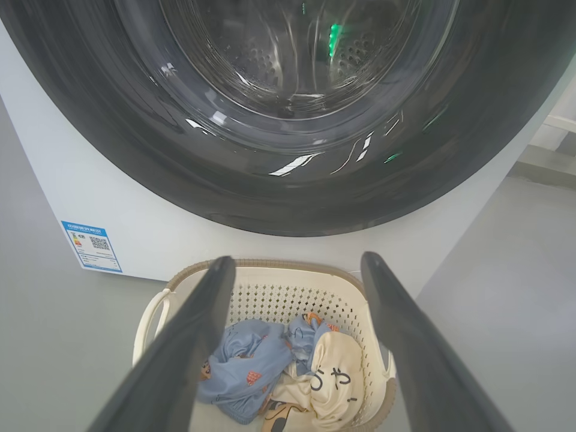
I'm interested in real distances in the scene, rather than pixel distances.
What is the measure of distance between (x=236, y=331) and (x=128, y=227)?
0.220 meters

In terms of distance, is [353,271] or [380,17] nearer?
[380,17]

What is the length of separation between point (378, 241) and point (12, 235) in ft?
2.281

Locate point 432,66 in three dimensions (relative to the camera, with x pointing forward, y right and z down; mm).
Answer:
(272, 137, -141)

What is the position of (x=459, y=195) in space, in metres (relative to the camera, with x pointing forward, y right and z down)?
(0.363, 0.220, -0.026)

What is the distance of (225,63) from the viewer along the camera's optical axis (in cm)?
33.5

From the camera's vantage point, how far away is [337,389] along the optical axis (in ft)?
1.143

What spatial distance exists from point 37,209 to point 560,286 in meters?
1.277

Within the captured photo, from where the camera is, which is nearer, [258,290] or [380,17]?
[380,17]

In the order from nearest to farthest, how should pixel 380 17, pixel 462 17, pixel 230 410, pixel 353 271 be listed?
pixel 462 17 → pixel 380 17 → pixel 230 410 → pixel 353 271

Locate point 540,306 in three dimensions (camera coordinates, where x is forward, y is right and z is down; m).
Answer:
(0.642, 0.606, 0.217)

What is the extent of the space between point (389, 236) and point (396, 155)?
14.8 centimetres

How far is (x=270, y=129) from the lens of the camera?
0.360 metres

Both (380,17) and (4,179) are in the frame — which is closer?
(380,17)

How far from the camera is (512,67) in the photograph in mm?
232

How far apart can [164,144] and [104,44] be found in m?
0.102

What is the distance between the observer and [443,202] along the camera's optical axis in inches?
14.61

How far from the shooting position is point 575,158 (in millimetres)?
1323

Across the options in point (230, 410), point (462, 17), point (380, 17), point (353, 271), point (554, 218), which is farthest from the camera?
point (554, 218)

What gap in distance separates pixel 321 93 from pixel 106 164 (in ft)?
0.908

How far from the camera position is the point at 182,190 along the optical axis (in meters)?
0.350

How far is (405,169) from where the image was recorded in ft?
0.996

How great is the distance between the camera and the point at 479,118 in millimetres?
260
